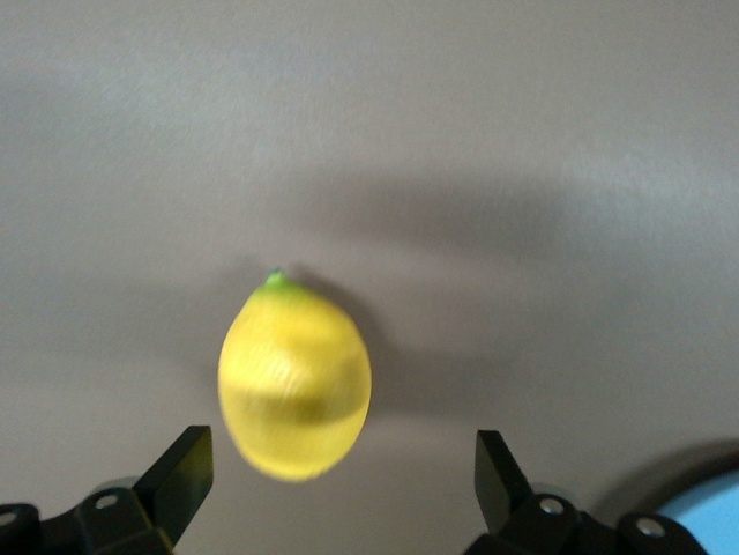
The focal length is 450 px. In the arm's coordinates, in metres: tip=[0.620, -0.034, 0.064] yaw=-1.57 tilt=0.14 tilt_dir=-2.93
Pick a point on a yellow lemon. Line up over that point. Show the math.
Yellow lemon: pixel (295, 382)
Where the gripper would land: (346, 422)
Gap right in the picture ≈ -0.019 m
Gap up in the picture ≈ 0.022 m
Picture right, in the arm's axes = (cos(yaw), sin(yaw)) = (cos(-1.57), sin(-1.57)) = (0.001, -1.000)
Picture up, in the arm's axes = (-sin(yaw), cos(yaw)) = (1.000, 0.001)
Move = gap right × picture right + gap up × picture up = -0.019 × (0.001, -1.000) + 0.022 × (1.000, 0.001) = (0.022, 0.019) m
New position = tip + move = (0.620, -0.034) + (0.022, 0.019) = (0.642, -0.015) m
Distance to move = √(0.022² + 0.019²) = 0.029 m
Lined up before moving (within 0.02 m)? 0.029 ≥ 0.02, so no
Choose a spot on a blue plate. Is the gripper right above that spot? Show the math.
Blue plate: pixel (710, 519)
Where the gripper would land: (346, 422)
Gap right in the picture ≈ 0.203 m
Gap up in the picture ≈ -0.093 m
Picture right, in the arm's axes = (cos(yaw), sin(yaw)) = (cos(-1.57), sin(-1.57)) = (0.001, -1.000)
Picture up, in the arm's axes = (-sin(yaw), cos(yaw)) = (1.000, 0.001)
Move = gap right × picture right + gap up × picture up = 0.203 × (0.001, -1.000) + (-0.093) × (1.000, 0.001) = (-0.093, -0.203) m
New position = tip + move = (0.620, -0.034) + (-0.093, -0.203) = (0.527, -0.237) m
Distance to move = √((-0.093)² + (-0.203)²) = 0.223 m
Lined up (within 0.02 m)? 0.223 ≥ 0.02, so no
